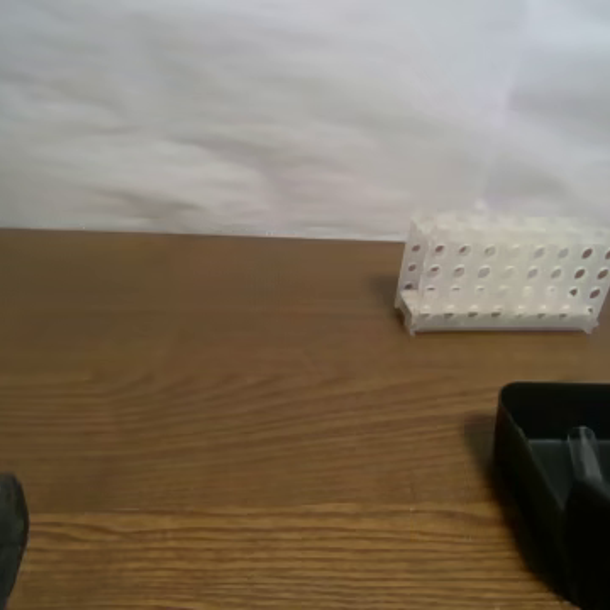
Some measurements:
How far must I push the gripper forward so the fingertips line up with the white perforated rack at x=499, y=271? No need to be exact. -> ~0.36 m
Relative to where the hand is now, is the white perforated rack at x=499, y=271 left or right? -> right
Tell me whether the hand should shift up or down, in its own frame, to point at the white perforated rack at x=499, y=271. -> down
